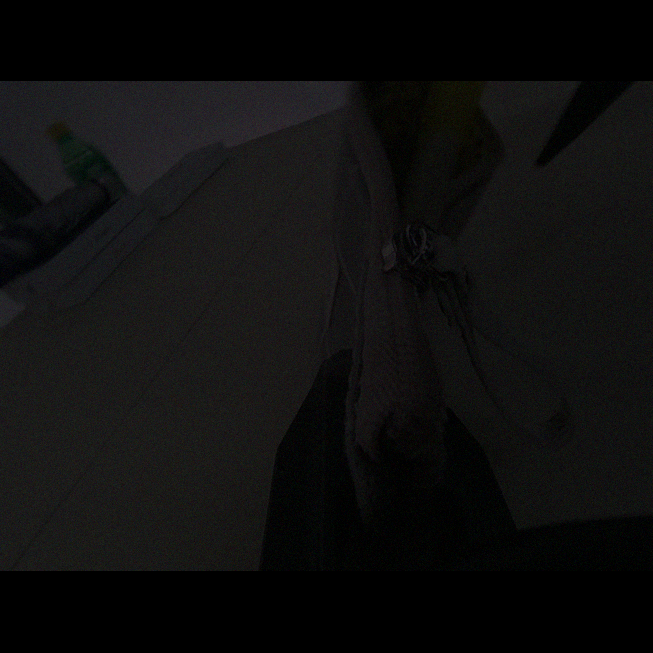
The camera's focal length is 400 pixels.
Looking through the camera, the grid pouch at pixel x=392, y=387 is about 5.6cm away.
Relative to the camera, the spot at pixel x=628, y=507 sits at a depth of 11.5cm.
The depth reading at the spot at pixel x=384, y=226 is 8.1cm.
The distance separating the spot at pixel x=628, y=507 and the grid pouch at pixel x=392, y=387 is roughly 10.6cm.
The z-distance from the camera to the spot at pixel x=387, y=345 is 6.1cm.
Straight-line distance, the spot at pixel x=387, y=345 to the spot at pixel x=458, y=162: 8.3cm.
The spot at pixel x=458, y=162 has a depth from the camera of 11.8cm.
